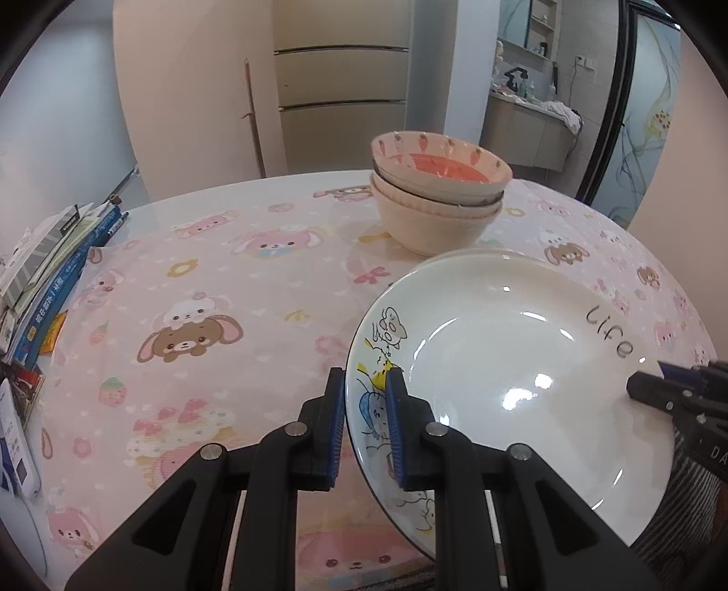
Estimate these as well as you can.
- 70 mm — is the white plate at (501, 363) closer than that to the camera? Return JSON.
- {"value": false}
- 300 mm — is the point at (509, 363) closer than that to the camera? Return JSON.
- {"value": true}
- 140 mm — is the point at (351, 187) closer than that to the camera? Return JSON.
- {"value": false}
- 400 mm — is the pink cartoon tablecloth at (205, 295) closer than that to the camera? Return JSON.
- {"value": true}
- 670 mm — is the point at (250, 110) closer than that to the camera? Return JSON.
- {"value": false}
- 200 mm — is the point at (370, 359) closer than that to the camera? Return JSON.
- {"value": true}
